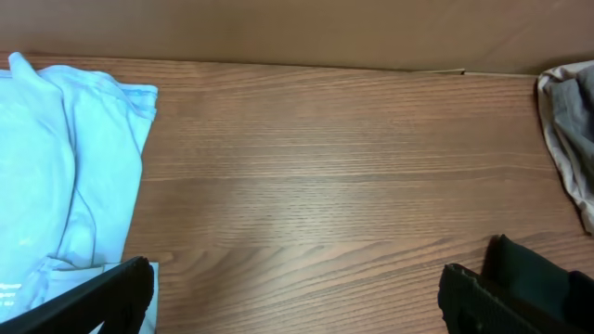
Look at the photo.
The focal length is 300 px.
(1) What depth does the camera see point (187, 183) at? Use metres. Leave out the unit.
Solution: 0.381
(2) For the log: distance between point (550, 247) and point (187, 183)? Use metres. Leave out the unit.
Solution: 0.533
(3) Would you say point (550, 247) lies more than 0.2m from where the camera is?
Solution: Yes.
(4) Where along the depth axis is point (445, 237), counting from the camera? Use metres. Leave out the unit.
Solution: 0.423
(5) Kindly provide the distance between point (171, 14) and point (155, 141). Use metres. Leave out the unit.
Solution: 0.153
(6) Give me the depth of point (171, 14). Use metres. Leave out the unit.
Solution: 0.327
(7) Say which is nearer to the lens: point (155, 141) or point (445, 67).
Solution: point (155, 141)
(8) What's the distance from my viewpoint to point (43, 230)? Use metres. Leave out the unit.
Solution: 0.325
